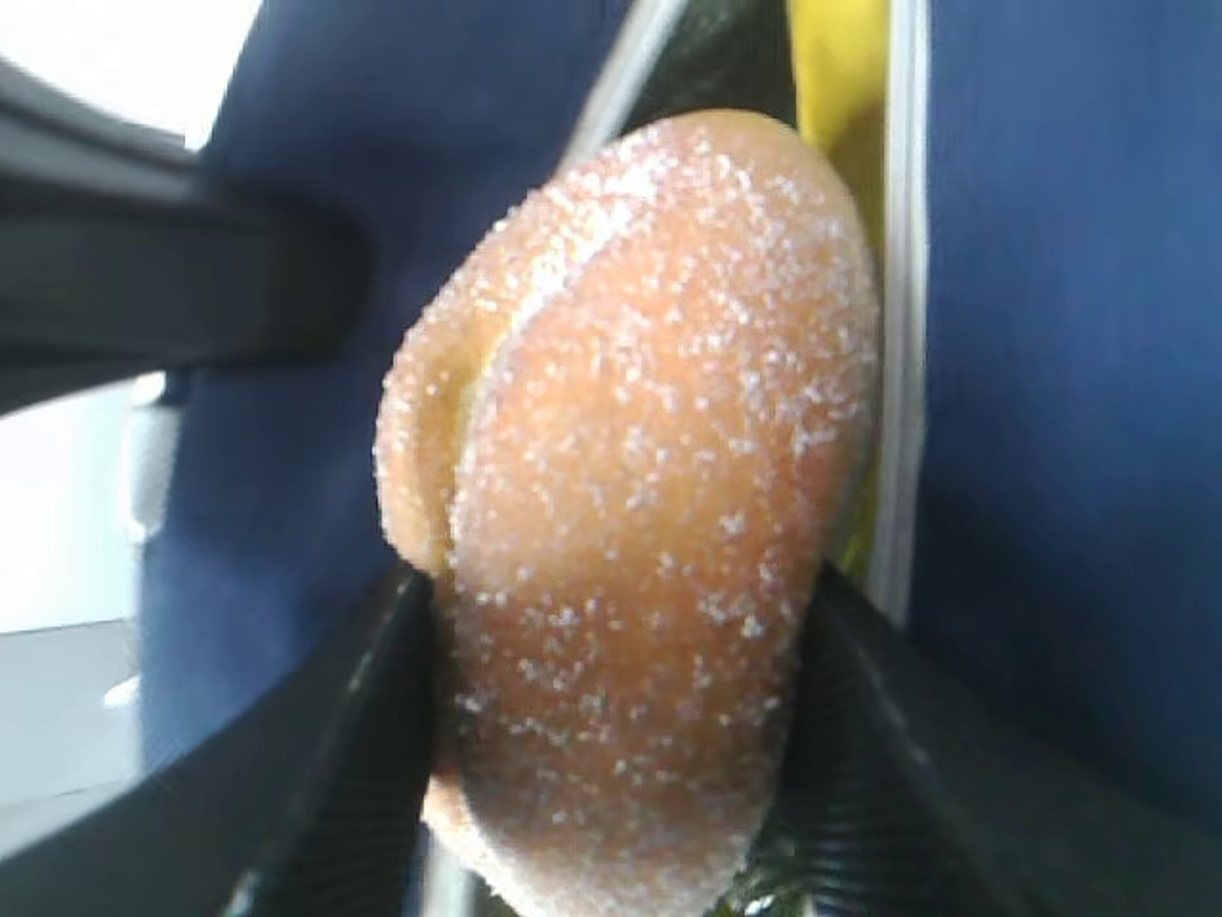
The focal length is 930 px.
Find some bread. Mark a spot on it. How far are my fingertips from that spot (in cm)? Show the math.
Where the fingertips would meet: pixel (606, 620), depth ≈ 12.1 cm
Bread: pixel (631, 497), depth ≈ 9.3 cm
Forward = object depth - fingertip depth = 9.3 - 12.1 = -2.8 cm
Right of the fingertips ≈ 0.3 cm
Down from the fingertips ≈ -1.8 cm
Straight-line distance = √(forward² + right² + down²) = √((-2.8)² + 0.3² + (-1.8)²) = 3.3 cm
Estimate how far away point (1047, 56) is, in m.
0.099
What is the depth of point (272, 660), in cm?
14.1
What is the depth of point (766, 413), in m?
0.096
